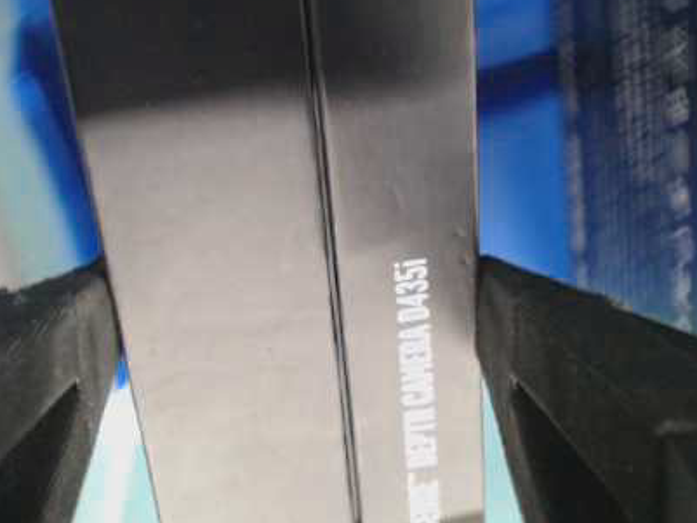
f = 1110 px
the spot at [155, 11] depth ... 13 cm
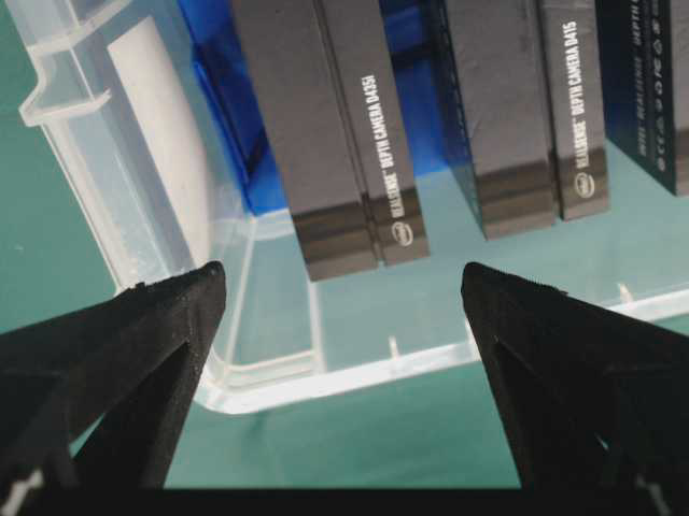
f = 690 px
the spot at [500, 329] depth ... 14 cm
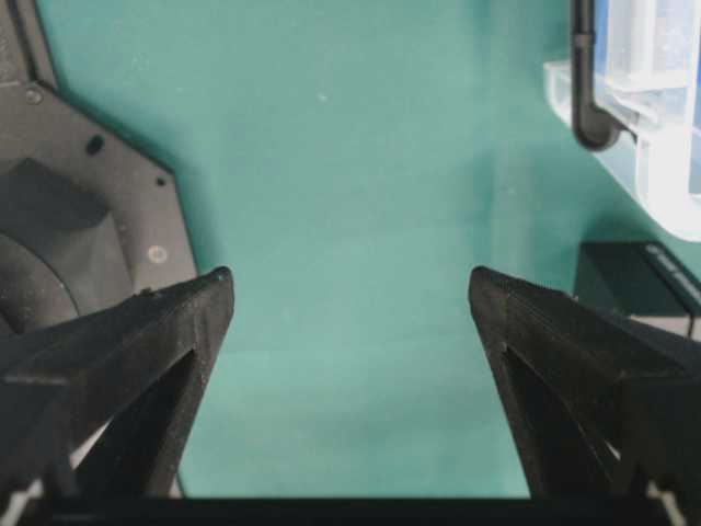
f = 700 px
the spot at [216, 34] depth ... 37 cm
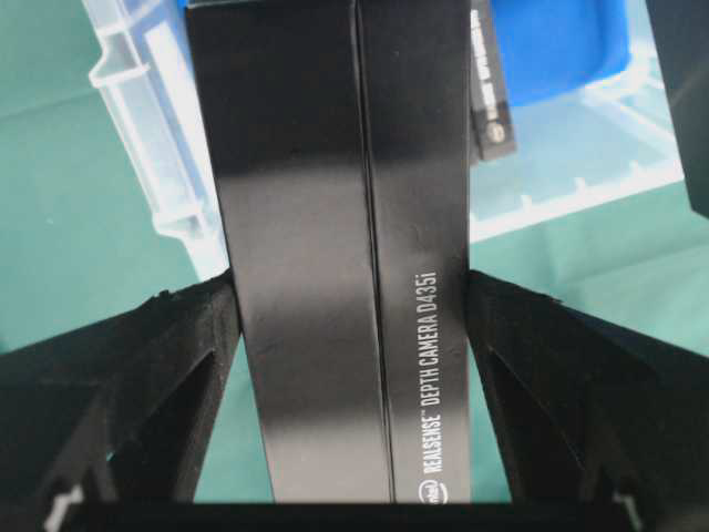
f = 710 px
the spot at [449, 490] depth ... 18 cm
